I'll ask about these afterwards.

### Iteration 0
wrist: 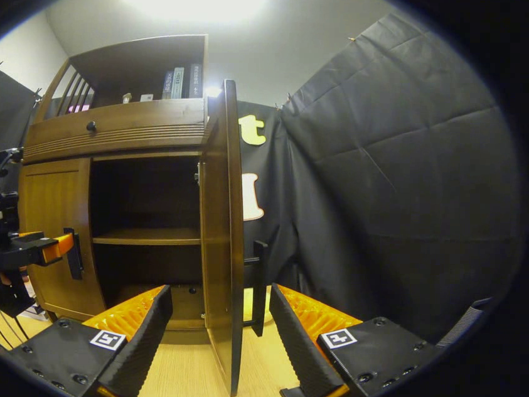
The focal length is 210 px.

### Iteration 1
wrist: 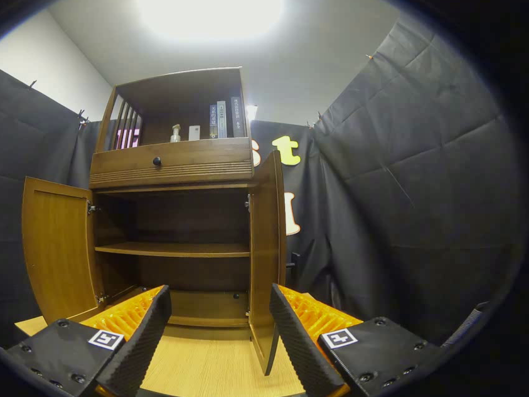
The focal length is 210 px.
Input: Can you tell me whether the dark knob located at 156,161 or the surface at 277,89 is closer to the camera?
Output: The dark knob located at 156,161, it seems.
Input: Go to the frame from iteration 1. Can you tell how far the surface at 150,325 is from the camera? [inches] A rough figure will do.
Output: About 3 in from the camera.
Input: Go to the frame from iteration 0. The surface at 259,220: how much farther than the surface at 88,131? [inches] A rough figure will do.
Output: The surface at 259,220 is 38 in farther back.
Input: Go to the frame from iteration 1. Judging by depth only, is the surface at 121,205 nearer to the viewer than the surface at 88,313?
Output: No.
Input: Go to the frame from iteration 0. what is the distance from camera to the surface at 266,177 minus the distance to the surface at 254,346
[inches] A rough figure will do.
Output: It's 37 in deeper.
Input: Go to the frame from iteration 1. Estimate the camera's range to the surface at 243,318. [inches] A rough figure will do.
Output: Estimated at 24 in.
